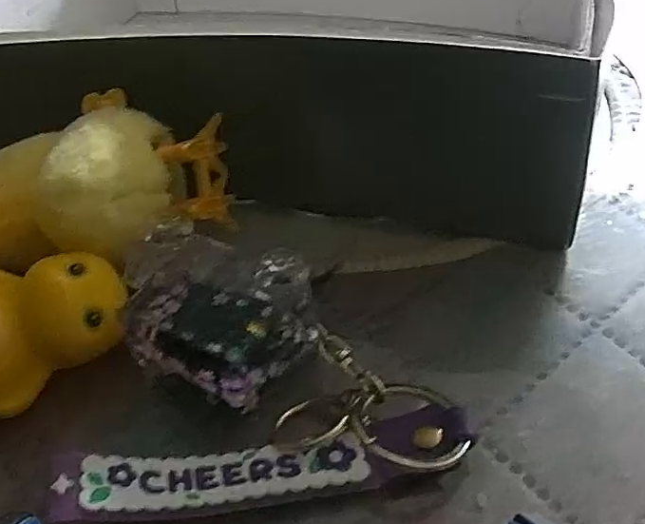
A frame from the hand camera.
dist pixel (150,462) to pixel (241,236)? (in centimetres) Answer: 10.2 cm
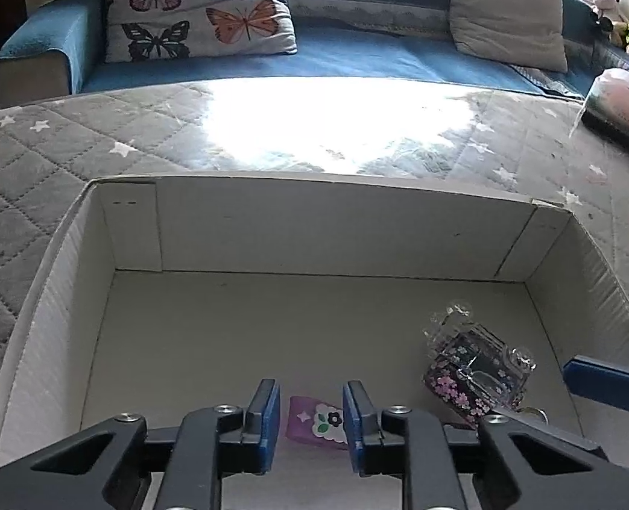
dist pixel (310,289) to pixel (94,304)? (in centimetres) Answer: 12.1 cm
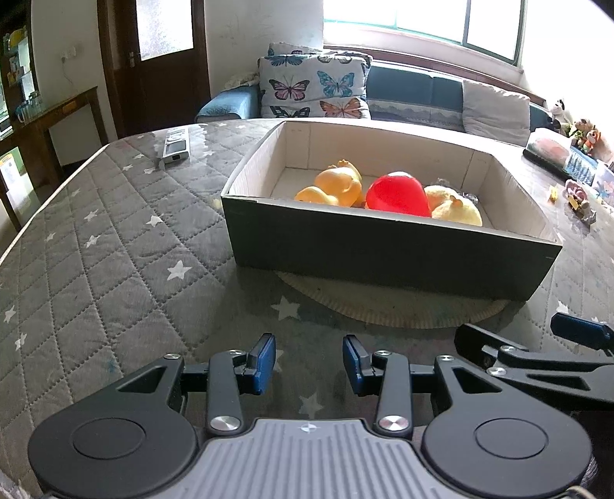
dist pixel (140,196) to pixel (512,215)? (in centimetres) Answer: 46.0 cm
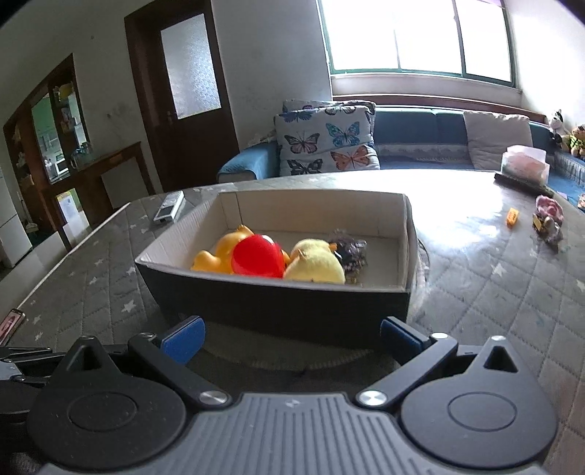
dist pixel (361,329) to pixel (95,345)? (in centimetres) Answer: 18.6 cm
